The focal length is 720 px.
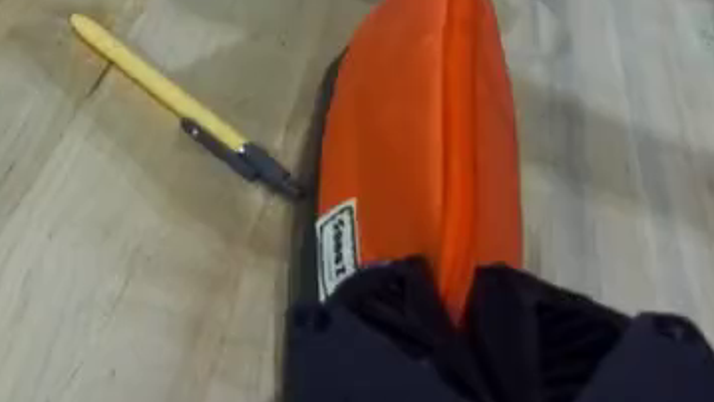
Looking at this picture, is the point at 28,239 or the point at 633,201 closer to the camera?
the point at 28,239

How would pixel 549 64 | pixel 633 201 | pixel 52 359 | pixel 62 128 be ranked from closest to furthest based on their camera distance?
1. pixel 52 359
2. pixel 62 128
3. pixel 633 201
4. pixel 549 64

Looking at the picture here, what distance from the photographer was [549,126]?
418 mm

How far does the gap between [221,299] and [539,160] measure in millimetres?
200

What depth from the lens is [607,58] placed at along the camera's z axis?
0.487 meters

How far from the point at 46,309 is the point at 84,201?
0.052 metres

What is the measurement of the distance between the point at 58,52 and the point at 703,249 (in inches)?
13.11

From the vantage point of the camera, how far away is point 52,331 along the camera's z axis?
0.241 m

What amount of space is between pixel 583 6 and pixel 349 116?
12.06 inches

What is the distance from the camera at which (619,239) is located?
0.372 meters

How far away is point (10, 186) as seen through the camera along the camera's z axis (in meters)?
0.275

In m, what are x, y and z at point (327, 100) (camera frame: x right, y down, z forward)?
(-0.016, -0.051, 0.372)

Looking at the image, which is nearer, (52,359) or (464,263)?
(464,263)

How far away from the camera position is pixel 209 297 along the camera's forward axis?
27.2 cm

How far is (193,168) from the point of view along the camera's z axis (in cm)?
31.2

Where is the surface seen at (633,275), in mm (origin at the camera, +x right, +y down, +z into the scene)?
(128, 35, 358)

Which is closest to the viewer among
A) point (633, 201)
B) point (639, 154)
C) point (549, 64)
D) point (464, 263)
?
point (464, 263)

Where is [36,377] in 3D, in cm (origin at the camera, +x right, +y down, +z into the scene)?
(-10.6, 5.9, 22.9)

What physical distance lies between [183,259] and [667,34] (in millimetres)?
402

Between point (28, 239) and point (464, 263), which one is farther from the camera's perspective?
point (28, 239)

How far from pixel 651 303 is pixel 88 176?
25.8cm

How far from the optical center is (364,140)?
0.260 meters

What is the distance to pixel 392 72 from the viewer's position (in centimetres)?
27.6
